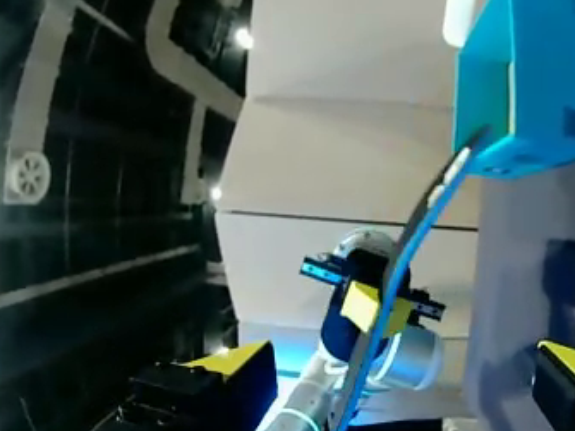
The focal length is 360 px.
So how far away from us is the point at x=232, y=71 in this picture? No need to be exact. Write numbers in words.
five hundred eighty-six centimetres
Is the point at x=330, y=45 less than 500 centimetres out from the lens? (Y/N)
Y
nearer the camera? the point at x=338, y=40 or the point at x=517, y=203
the point at x=517, y=203
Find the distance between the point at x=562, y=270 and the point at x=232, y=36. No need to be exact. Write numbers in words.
six hundred ten centimetres
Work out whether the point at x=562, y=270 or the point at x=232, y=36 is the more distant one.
the point at x=232, y=36
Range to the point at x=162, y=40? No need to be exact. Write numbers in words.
four hundred sixty-one centimetres
